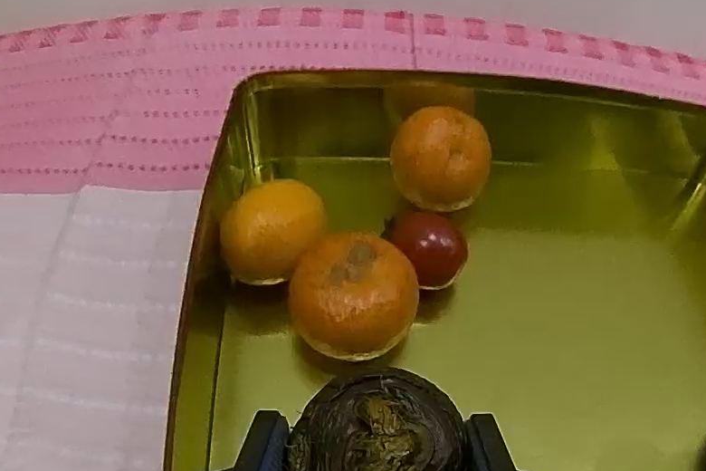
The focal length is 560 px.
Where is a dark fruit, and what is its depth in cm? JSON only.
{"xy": [376, 446], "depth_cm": 10.3}
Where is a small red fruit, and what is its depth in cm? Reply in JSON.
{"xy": [426, 238], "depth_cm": 19.3}
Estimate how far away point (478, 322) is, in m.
0.20
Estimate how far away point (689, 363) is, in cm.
19.6
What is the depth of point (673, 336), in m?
0.20
